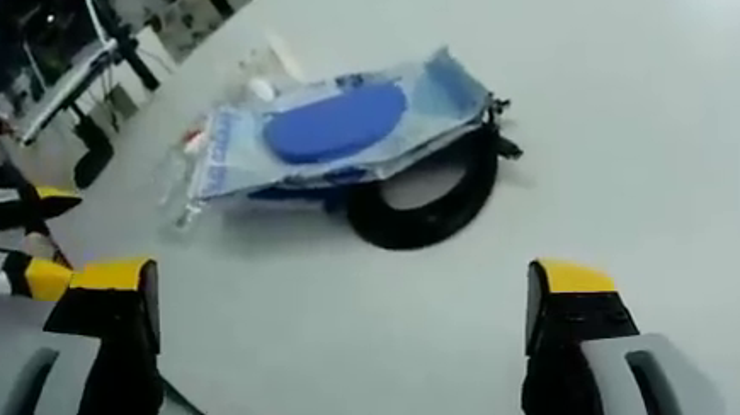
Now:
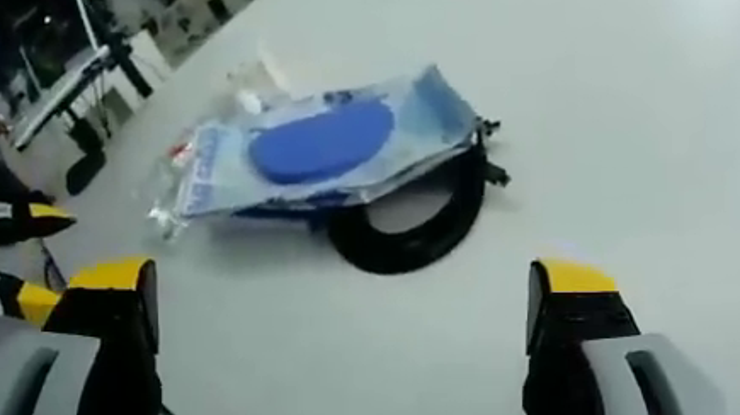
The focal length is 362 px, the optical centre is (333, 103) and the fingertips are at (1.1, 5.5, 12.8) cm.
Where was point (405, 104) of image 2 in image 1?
[417, 86]
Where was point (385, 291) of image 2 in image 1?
[398, 268]
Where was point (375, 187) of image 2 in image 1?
[390, 164]
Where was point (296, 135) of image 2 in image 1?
[310, 117]
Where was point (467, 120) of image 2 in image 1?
[479, 97]
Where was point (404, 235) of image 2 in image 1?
[418, 211]
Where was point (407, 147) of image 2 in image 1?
[420, 125]
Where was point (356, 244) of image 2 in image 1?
[371, 221]
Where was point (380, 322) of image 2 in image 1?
[396, 297]
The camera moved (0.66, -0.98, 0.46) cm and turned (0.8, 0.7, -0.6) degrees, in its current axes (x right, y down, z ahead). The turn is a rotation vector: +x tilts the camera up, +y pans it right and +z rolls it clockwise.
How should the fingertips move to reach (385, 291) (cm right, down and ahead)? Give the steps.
Match in image 1: (398, 268)
Lens distortion: too large to triangulate
Depth by eye: about 18.4 cm
Right of the camera: about 3.0 cm
Down from the camera: about 10.7 cm
Offset = (right, down, depth) - fingertips = (3.0, 10.7, 18.4) - (1.1, 5.5, 12.8) = (1.9, 5.2, 5.6) cm
Would the fingertips close on that exact spot? no
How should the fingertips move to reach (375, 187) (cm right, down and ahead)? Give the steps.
Match in image 1: (390, 164)
Lens distortion: too large to triangulate
Depth by eye: about 20.4 cm
Right of the camera: about 2.4 cm
Down from the camera: about 4.9 cm
Offset = (right, down, depth) - fingertips = (2.4, 4.9, 20.4) - (1.1, 5.5, 12.8) = (1.3, -0.6, 7.6) cm
Would the fingertips close on that exact spot? no
